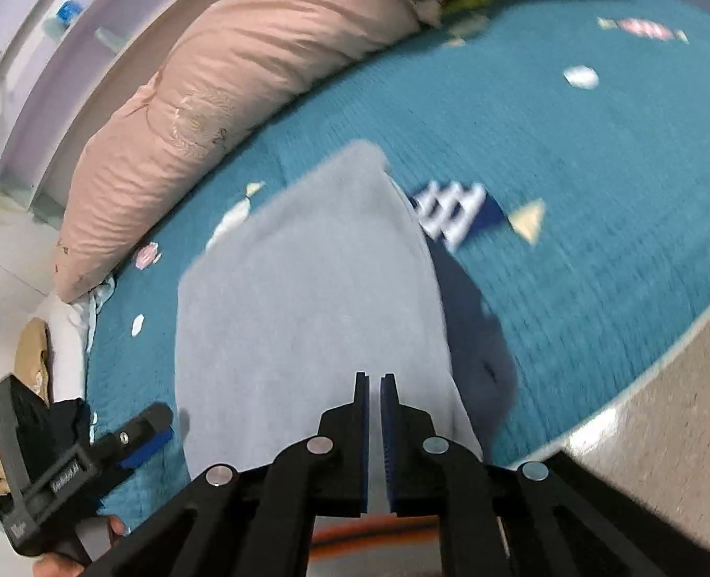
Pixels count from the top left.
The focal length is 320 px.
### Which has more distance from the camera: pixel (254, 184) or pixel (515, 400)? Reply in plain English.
It's pixel (254, 184).

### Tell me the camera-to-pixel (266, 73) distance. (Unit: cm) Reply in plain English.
Somewhere near 43.3 cm.

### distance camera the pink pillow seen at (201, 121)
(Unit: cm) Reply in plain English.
The camera is 45.8 cm from the pink pillow seen at (201, 121).

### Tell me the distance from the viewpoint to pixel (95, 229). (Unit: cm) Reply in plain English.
51.5 cm, roughly.

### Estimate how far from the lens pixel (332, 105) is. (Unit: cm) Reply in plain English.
It's 43.7 cm away.

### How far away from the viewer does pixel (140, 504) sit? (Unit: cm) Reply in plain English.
Approximately 27.4 cm.

